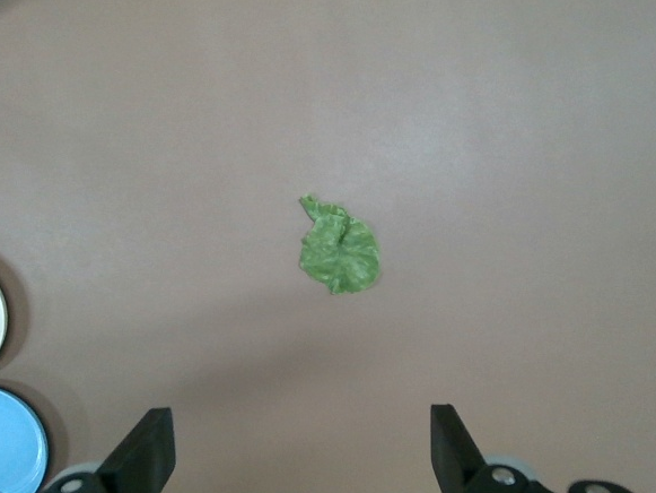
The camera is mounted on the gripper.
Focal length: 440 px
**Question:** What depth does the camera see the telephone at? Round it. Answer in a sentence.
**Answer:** This photo doesn't show any telephone.

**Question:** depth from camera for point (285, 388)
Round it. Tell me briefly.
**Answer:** Estimated at 61 centimetres.

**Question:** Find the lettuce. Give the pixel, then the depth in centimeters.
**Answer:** (339, 250), 59 centimetres

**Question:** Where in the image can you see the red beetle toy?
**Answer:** The camera can't see the red beetle toy from here.

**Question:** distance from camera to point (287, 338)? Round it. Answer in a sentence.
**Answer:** Point (287, 338) sits about 61 centimetres away.

